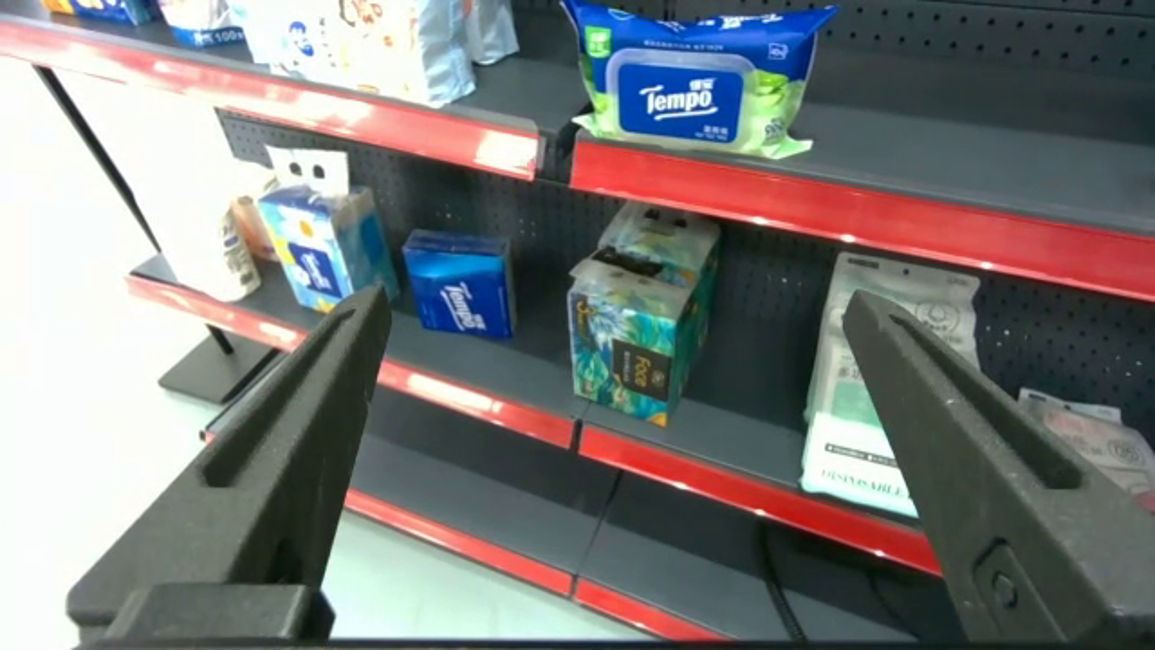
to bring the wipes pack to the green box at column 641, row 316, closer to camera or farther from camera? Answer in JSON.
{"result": "farther"}

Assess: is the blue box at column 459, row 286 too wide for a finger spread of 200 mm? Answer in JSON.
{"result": false}

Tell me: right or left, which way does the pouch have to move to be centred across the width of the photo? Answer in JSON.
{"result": "left"}

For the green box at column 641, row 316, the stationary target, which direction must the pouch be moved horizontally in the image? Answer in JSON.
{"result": "left"}

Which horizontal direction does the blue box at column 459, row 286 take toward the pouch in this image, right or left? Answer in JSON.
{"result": "right"}

